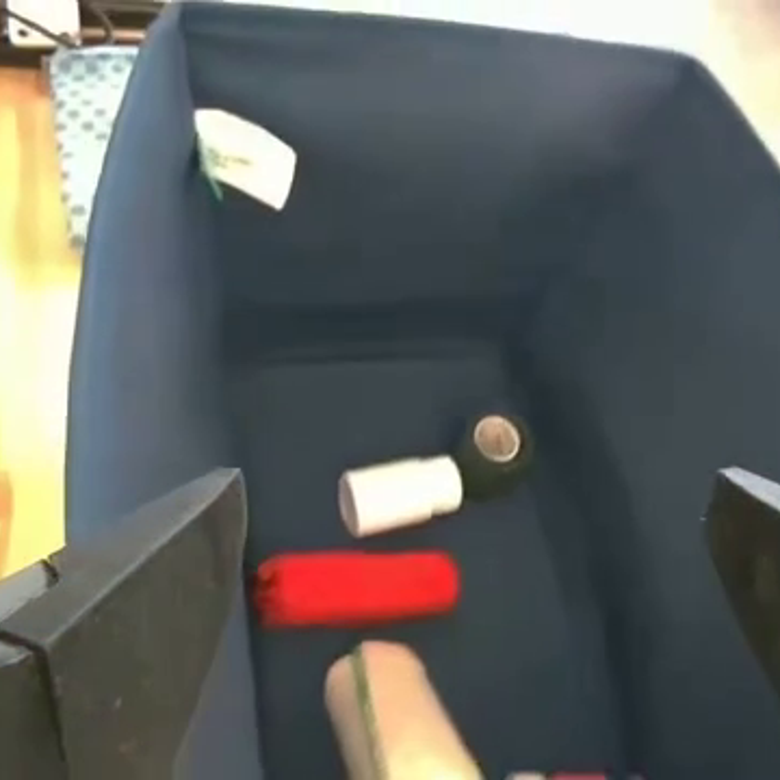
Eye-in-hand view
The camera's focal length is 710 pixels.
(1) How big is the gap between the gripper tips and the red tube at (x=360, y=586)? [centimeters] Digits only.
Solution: 32
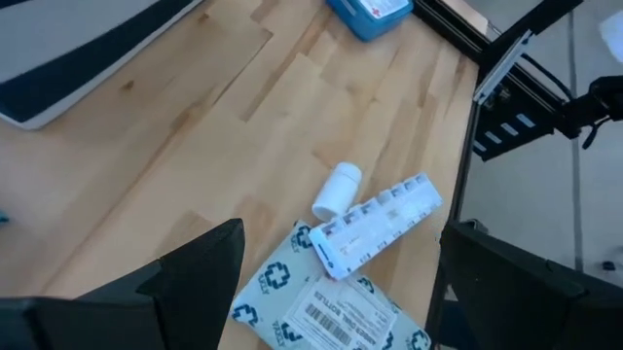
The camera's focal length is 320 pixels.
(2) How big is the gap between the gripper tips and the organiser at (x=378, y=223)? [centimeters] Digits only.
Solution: 26
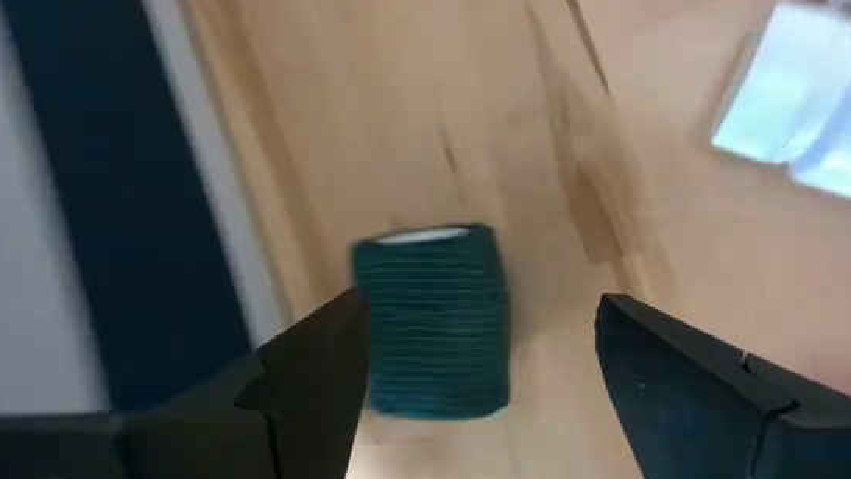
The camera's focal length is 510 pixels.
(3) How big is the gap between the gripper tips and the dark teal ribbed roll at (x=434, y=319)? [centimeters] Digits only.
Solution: 4
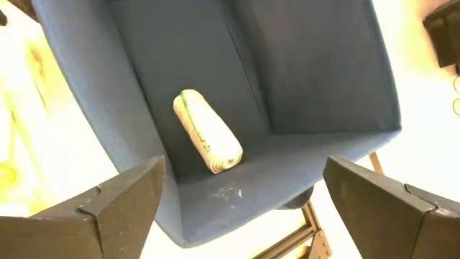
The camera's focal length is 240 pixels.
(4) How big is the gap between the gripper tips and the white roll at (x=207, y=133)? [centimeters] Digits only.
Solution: 22
